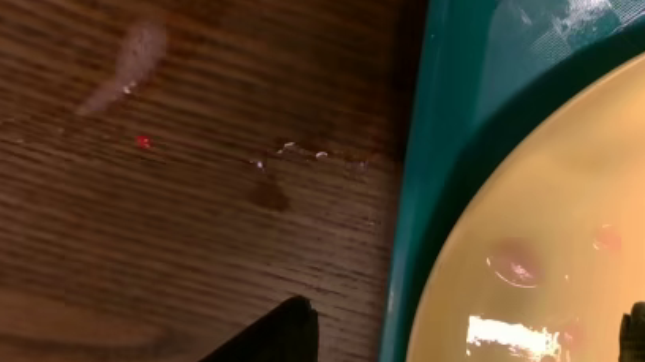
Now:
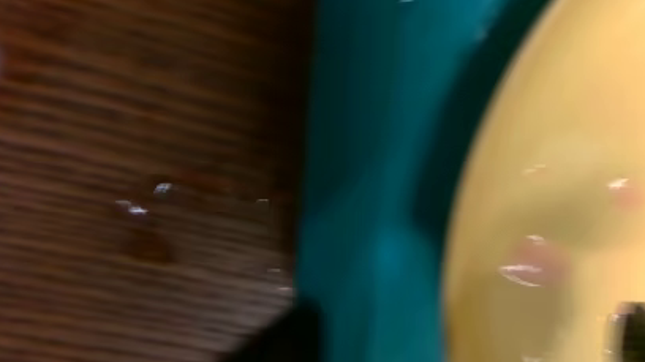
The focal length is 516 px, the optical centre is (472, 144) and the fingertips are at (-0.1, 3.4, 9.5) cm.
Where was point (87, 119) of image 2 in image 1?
[229, 89]
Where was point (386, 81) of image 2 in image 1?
[473, 67]
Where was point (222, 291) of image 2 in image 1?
[325, 237]
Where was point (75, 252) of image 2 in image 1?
[213, 197]
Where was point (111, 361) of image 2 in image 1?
[234, 288]
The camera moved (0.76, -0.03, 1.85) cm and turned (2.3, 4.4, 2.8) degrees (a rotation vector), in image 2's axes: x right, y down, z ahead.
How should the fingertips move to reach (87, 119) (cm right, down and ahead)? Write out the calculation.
Match in image 1: (229, 89)
Lens distortion: small
With the camera's turn undone = (229, 89) rotated by (-2.3, -4.4, -2.8) degrees = (178, 121)
Shift in x = 178 - 87 = 91 px
Pixels from centre = 178 - 472 = -294 px
Depth = (focal length * move right - pixels from centre * move ahead) / shift = (516 * 0.76 - (-294) * 1.85) / 91 = (392.16 - (-543.9)) / 91 = 936.06 / 91 = 10.3 cm
Right of the camera = (x - centre x) * depth / focal length = (87 - 472) * 10.3 / 516 = -7.7 cm
Down from the camera = (y - centre y) * depth / focal length = (119 - 144) * 10.3 / 516 = -0.5 cm
From the fingertips = (right, down, depth) - fingertips = (-7.7, -0.5, 10.3) - (-0.1, 3.4, 9.5) = (-7.6, -3.9, 0.8) cm
Between the fingers? no
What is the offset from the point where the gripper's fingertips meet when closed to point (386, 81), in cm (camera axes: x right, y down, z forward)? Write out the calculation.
Match in image 1: (473, 67)
Lens distortion: small
With the camera's turn undone = (473, 67) rotated by (-2.3, -4.4, -2.8) degrees = (430, 89)
Shift in x = 430 - 386 = 44 px
Pixels from centre = 430 - 472 = -42 px
Depth = (focal length * move right - pixels from centre * move ahead) / shift = (516 * 0.76 - (-42) * 1.85) / 44 = (392.16 - (-77.7)) / 44 = 469.86 / 44 = 10.7 cm
Right of the camera = (x - centre x) * depth / focal length = (386 - 472) * 10.7 / 516 = -1.8 cm
Down from the camera = (y - centre y) * depth / focal length = (81 - 144) * 10.7 / 516 = -1.3 cm
From the fingertips = (right, down, depth) - fingertips = (-1.8, -1.3, 10.7) - (-0.1, 3.4, 9.5) = (-1.7, -4.7, 1.2) cm
Between the fingers? no
